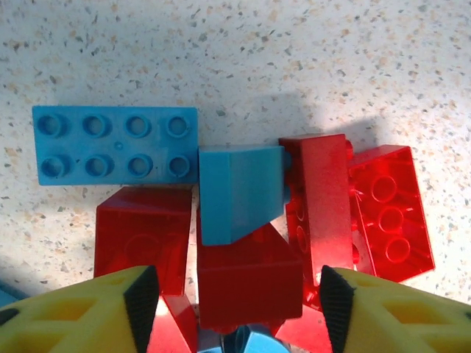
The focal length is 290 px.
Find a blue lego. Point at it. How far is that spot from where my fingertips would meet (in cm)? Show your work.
Where the fingertips would meet: at (239, 281), depth ≈ 9.3 cm
Blue lego: at (87, 145), depth ≈ 11.3 cm
Ahead = object depth − fingertip depth = 11.3 − 9.3 = 2.0 cm
Right of the fingertips ≈ -6.0 cm
Down from the fingertips ≈ -4.6 cm
Total distance = √(ahead² + right² + down²) = √(2.0² + (-6.0)² + (-4.6)²) = 7.8 cm
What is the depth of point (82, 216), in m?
0.136
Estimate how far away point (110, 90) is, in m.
0.129
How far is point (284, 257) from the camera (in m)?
0.088
